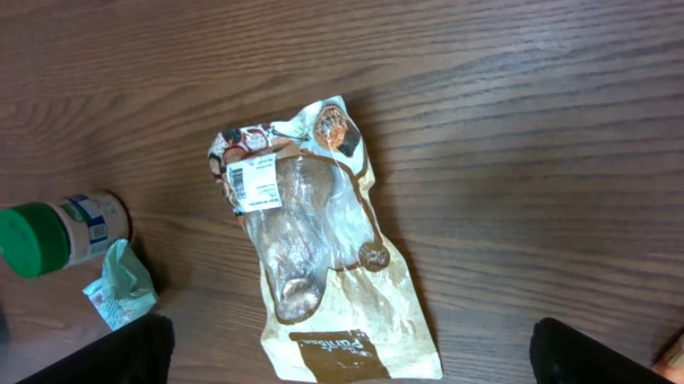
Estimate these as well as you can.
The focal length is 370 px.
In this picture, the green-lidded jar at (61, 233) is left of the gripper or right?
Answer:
left
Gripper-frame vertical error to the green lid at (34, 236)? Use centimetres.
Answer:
down: 8.3
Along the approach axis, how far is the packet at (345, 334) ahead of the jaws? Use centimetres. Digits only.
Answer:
13.7
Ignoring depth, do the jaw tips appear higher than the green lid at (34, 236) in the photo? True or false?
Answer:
false
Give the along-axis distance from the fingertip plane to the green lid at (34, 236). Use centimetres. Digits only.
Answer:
19.4
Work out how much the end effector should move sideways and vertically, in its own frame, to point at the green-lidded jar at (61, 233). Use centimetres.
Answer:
left: 26.5, down: 8.8
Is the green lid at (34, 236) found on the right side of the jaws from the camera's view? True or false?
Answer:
false
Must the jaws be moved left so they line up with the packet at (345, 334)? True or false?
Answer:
true
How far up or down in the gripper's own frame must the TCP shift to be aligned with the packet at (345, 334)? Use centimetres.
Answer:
down: 13.4
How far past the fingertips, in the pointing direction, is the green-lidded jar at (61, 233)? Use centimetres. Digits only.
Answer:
20.8
